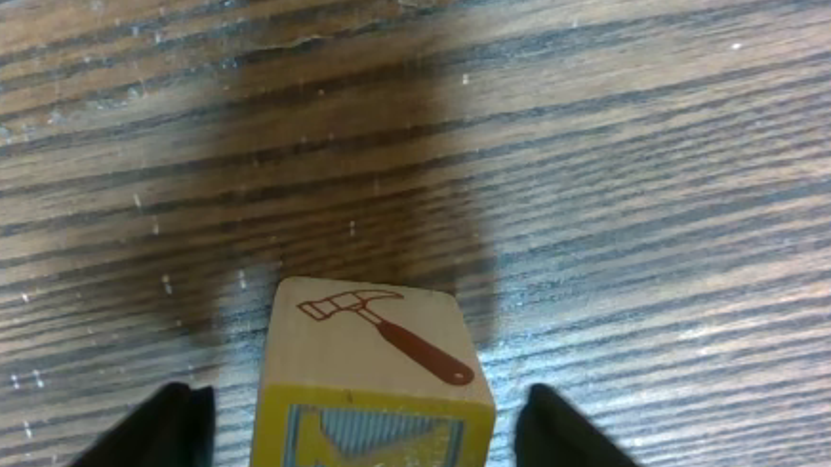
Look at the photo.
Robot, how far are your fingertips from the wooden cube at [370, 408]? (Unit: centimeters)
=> The wooden cube at [370, 408] is 2.0 centimeters away.
